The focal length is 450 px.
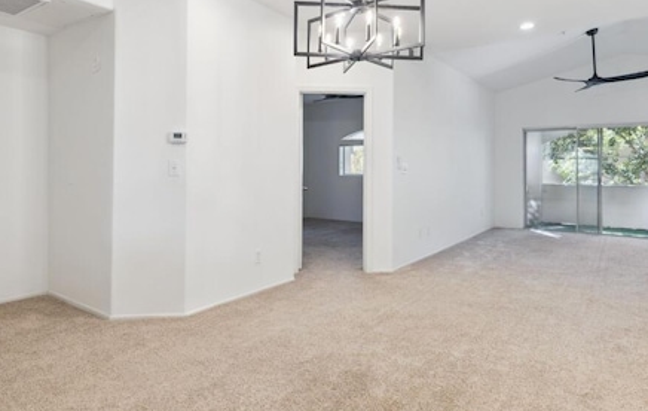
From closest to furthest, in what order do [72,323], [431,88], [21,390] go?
[21,390] → [72,323] → [431,88]

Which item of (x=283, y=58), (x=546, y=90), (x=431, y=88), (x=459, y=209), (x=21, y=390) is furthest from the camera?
(x=546, y=90)

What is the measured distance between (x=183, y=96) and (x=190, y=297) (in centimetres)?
162

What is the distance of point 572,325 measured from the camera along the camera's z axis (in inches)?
149

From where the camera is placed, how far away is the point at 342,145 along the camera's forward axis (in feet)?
33.8

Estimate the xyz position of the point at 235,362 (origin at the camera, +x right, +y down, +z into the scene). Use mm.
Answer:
(-552, 953, 2796)

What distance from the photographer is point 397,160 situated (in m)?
5.60

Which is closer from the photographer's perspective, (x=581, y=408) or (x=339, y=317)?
(x=581, y=408)

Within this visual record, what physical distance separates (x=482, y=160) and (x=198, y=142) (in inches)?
260

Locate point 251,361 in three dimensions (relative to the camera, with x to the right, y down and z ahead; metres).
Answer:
(-0.46, 0.95, 2.83)

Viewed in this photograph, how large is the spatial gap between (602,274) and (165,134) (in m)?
5.02

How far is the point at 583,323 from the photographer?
3.83m

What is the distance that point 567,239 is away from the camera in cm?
824

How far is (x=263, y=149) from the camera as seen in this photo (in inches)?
168

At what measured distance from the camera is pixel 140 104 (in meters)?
3.39

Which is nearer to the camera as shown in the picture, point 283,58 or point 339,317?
point 339,317

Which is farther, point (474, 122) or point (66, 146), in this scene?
point (474, 122)

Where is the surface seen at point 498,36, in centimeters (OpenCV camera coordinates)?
(204, -201, 556)

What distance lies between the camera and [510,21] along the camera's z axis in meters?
4.99

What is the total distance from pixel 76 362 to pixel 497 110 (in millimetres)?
8964

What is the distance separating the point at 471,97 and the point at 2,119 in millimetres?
7106

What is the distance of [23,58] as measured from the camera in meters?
3.69

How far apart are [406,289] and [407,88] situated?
8.38 feet
